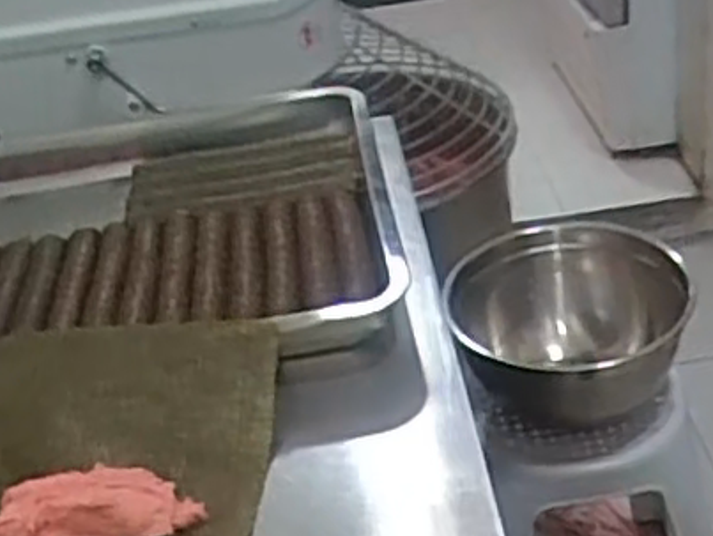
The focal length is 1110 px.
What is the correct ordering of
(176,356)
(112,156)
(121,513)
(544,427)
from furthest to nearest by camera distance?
(544,427) > (112,156) > (176,356) > (121,513)

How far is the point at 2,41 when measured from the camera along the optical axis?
121.5 centimetres

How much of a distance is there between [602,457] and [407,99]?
0.492m

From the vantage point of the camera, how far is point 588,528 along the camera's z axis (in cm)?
162.6

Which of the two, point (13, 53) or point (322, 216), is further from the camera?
point (13, 53)

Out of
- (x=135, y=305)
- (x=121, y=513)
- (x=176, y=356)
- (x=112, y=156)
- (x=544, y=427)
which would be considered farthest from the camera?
(x=544, y=427)

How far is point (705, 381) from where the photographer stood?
1.908 metres

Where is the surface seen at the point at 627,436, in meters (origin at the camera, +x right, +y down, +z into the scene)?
(0.297, 0.185, 1.202)

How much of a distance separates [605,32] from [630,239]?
986 millimetres

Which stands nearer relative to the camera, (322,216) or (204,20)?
(322,216)

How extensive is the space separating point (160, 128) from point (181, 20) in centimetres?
17.7

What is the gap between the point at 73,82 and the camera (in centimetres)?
127.8

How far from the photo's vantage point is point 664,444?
1189 millimetres

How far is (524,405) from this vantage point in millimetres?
1158

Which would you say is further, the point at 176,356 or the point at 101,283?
the point at 101,283

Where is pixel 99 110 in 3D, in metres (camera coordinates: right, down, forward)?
(-0.301, -0.186, 1.325)

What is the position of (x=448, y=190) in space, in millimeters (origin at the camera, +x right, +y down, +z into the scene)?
(115, -97, 1376)

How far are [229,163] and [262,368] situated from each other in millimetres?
310

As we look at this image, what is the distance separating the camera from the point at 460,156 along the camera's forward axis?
140.2 cm

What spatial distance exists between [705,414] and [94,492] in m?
1.470

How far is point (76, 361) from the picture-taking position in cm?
75.2

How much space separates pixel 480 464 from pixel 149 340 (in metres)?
0.237

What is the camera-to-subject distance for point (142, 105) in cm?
127.8
